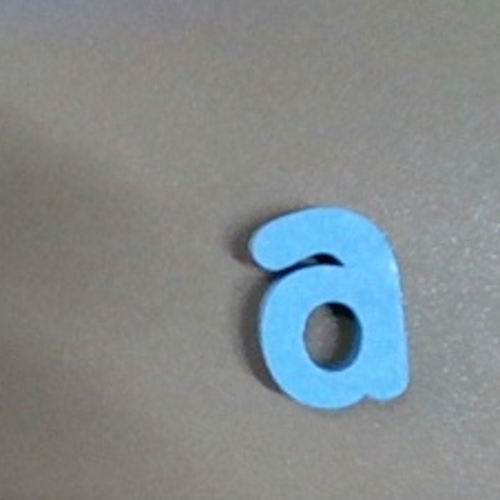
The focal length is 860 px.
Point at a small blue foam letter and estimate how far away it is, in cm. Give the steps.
Position in the image: (301, 237)
Endpoints: (320, 208), (339, 408)
Span in pixels = √((339 − 320)² + (408 − 208)²) = 201 px
Real span ≈ 3.3 cm
Distance = focal length × real span ÷ span in pixels = 860 × 3.3 ÷ 201 = 14.1 cm
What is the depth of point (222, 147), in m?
0.145
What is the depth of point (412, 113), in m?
0.145
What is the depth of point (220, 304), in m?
0.148
